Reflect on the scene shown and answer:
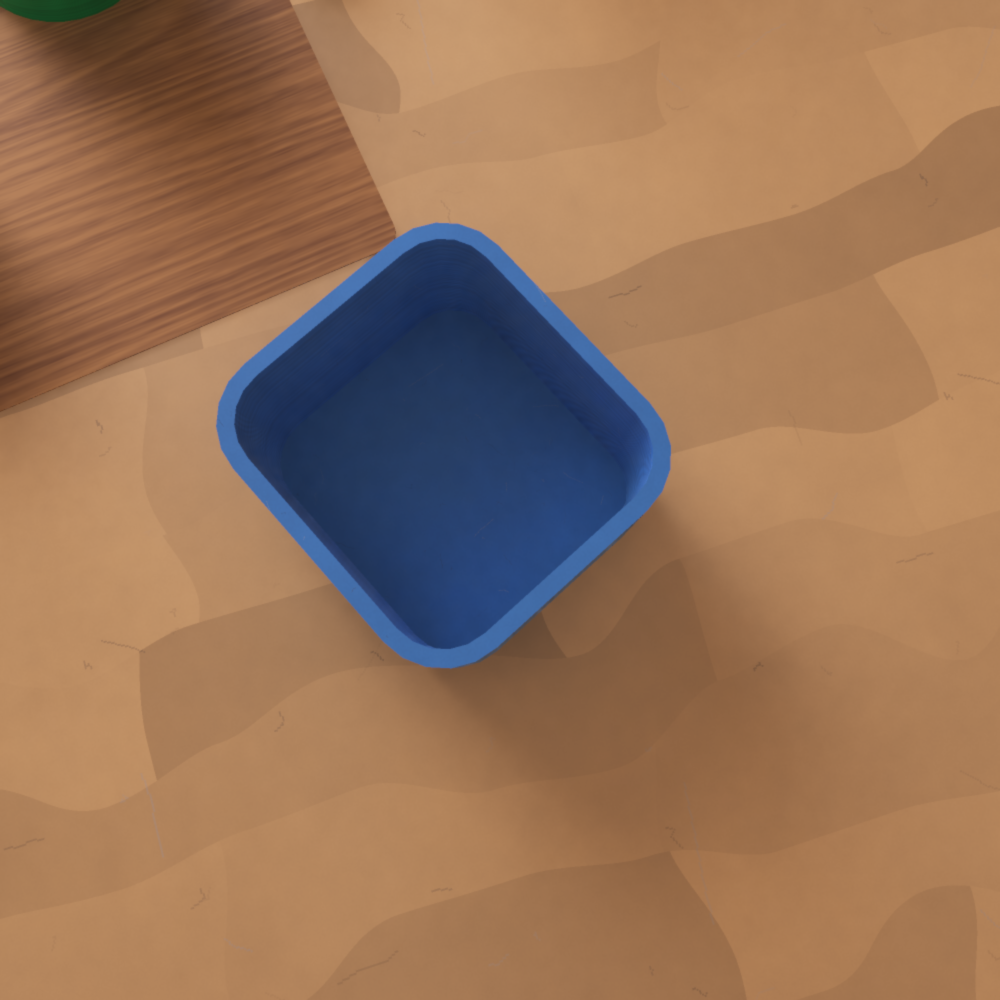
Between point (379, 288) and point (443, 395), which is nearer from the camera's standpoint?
point (379, 288)

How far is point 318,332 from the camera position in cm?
34.0

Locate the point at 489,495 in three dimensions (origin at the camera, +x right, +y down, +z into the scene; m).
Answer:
(-0.004, -0.002, 0.394)

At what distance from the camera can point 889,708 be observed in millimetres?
381

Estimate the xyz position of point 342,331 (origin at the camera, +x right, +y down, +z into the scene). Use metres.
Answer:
(-0.060, -0.064, 0.354)

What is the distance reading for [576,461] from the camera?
1.300ft

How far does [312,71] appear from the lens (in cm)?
43.1

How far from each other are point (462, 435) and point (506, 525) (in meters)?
0.04

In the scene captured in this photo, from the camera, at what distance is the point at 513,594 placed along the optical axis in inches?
15.22

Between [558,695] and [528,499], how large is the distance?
0.08m

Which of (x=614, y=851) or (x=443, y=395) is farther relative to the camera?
(x=443, y=395)

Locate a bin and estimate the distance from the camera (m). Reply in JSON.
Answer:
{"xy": [444, 444], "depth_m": 0.398}

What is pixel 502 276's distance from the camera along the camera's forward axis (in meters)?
0.34

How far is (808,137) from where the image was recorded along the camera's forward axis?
0.43 m

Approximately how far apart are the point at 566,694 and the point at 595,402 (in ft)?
0.39

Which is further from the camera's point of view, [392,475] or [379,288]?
[392,475]

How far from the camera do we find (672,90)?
0.43 meters

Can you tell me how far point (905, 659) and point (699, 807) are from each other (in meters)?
0.10
